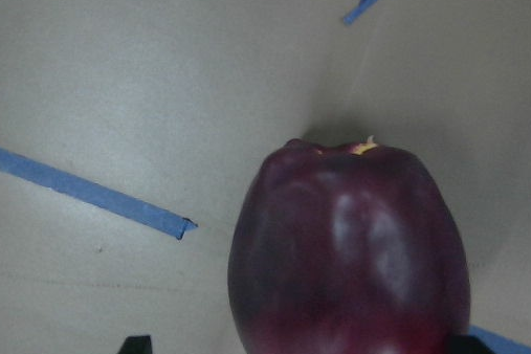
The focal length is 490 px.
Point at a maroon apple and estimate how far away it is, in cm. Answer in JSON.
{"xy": [348, 274], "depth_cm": 13.5}
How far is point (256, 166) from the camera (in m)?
0.194
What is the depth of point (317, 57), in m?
0.180
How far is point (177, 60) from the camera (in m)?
0.186
